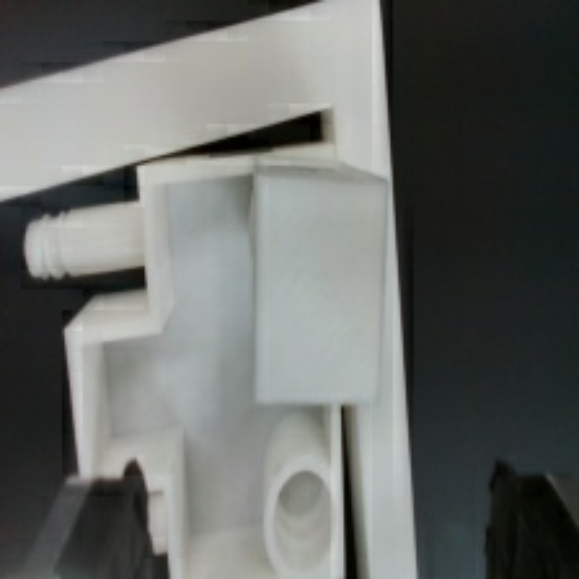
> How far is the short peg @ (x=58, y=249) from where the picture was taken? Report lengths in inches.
6.3 inches
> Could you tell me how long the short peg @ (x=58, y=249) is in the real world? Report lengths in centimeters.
4.6 centimeters
